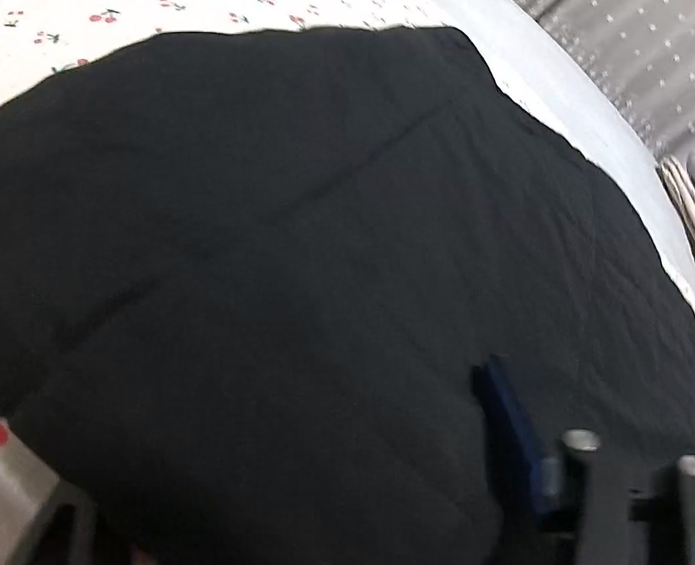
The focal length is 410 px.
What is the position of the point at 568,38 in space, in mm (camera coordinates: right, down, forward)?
(1169, -1327, 1682)

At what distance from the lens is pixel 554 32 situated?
1682 mm

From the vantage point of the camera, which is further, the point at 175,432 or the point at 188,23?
the point at 188,23

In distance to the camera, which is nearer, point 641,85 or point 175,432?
point 175,432

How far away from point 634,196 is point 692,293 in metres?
0.22

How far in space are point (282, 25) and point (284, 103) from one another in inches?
4.68

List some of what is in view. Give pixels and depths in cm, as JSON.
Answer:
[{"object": "garment", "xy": [273, 269], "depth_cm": 10.2}]

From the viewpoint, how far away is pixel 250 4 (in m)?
0.20

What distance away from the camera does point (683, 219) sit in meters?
0.83

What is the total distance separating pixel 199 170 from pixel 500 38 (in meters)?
0.61

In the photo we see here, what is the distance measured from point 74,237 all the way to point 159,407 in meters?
0.04

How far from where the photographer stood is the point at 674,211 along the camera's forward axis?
2.717 ft

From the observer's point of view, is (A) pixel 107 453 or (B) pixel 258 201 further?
(B) pixel 258 201

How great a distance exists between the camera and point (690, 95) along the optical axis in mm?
1524

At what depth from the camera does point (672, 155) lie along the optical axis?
1.83 meters

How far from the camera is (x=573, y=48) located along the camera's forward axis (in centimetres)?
170.6

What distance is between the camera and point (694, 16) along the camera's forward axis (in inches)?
47.25

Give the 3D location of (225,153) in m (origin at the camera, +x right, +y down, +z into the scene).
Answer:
(-0.036, -0.037, 0.112)
